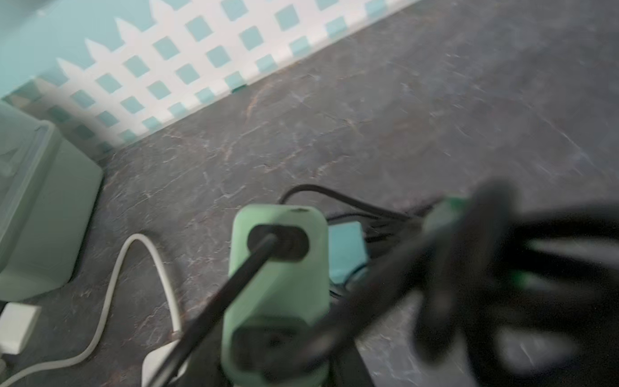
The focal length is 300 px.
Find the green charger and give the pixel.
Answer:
(278, 276)

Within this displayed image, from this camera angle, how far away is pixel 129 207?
42.6 cm

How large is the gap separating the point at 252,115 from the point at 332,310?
376mm

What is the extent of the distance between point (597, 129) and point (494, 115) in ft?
0.218

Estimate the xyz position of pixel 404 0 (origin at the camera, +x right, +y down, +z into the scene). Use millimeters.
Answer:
(133, -260, 431)

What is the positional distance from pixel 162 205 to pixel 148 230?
0.035 metres

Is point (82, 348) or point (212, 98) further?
point (212, 98)

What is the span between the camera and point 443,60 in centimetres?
34.2

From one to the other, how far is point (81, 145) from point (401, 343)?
2.035 ft

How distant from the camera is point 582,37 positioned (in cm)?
29.9

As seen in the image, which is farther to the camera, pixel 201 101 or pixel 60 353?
pixel 201 101

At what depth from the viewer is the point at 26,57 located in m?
0.386

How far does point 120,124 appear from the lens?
514 millimetres

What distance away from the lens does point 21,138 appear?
14.12 inches

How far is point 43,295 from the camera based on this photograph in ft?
1.342

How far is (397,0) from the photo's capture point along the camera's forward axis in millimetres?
438

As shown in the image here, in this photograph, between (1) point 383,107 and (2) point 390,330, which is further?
(1) point 383,107

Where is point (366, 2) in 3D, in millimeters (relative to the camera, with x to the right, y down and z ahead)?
(80, -262, 431)
